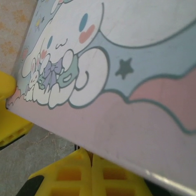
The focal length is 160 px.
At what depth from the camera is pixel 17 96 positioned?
115mm

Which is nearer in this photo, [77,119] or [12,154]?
[77,119]

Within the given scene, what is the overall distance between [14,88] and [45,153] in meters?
0.123

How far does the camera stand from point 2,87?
0.116 meters

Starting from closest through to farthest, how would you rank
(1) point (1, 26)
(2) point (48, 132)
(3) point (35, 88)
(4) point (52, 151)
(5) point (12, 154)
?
1. (3) point (35, 88)
2. (4) point (52, 151)
3. (2) point (48, 132)
4. (5) point (12, 154)
5. (1) point (1, 26)

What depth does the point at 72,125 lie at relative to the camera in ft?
0.185

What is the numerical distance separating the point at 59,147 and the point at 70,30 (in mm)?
150

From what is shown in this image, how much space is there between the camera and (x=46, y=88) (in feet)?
0.262

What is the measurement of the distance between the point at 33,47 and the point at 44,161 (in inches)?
6.03

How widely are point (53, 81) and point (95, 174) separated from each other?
0.045m

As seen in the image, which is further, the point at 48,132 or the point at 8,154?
the point at 8,154

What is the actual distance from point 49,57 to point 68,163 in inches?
2.23

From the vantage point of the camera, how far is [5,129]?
0.561ft

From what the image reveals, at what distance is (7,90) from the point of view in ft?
0.386

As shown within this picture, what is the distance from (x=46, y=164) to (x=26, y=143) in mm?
91

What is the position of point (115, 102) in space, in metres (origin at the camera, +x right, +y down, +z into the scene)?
(0.005, 0.001, 0.046)

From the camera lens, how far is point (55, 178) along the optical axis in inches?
2.49

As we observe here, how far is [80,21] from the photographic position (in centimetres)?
7.1

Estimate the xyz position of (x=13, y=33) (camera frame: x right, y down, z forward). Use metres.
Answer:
(-0.337, -0.258, 0.623)

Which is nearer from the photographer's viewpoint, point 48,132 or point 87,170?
point 87,170

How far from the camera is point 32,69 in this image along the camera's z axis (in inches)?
4.13

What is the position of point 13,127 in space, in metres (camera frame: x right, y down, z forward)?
(-0.092, 0.032, 0.171)

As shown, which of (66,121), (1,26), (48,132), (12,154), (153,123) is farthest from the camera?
(1,26)
